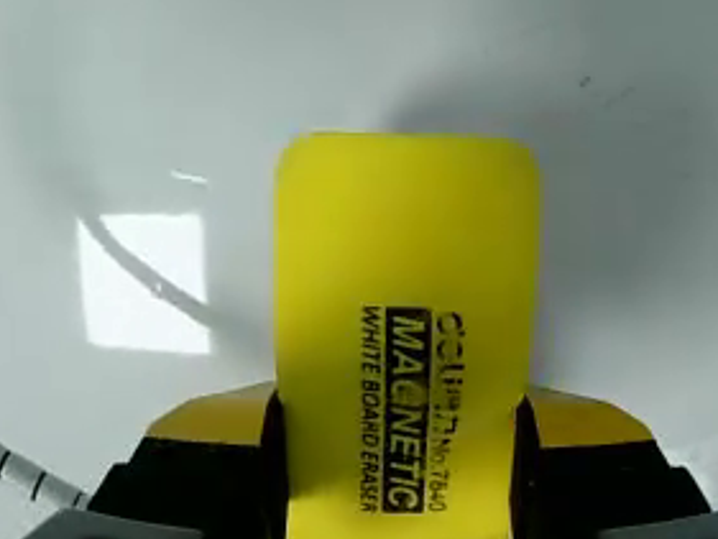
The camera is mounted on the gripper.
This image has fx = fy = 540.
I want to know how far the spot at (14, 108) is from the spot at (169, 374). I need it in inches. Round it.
4 in.

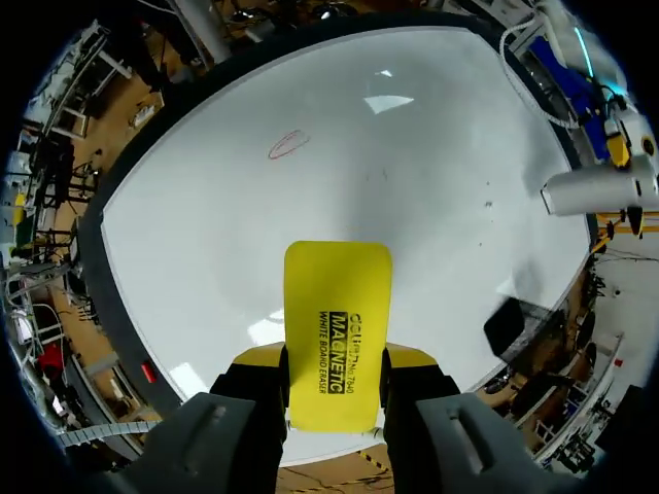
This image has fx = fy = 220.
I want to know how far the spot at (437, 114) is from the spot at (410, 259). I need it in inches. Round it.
8 in.

